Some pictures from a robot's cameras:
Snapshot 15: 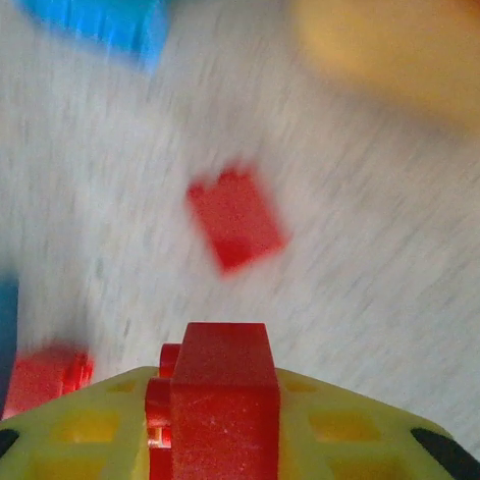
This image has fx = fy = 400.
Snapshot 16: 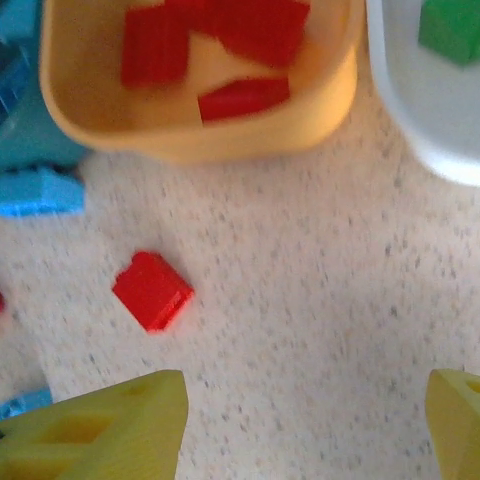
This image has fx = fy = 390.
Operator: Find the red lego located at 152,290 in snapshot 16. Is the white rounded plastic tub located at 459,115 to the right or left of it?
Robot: Right
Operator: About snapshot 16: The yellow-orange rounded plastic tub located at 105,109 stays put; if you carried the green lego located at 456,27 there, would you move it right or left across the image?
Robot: Left
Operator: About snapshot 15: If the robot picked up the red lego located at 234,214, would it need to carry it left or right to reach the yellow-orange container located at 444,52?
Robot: Right
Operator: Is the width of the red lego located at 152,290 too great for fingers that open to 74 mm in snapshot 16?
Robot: No
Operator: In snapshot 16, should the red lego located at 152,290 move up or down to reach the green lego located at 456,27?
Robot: Up
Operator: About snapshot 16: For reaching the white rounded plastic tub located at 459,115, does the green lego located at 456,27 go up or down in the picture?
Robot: Down
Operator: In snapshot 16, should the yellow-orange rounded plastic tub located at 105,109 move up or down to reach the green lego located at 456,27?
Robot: Up
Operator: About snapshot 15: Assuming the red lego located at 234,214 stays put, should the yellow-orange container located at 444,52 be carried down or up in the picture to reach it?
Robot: Down
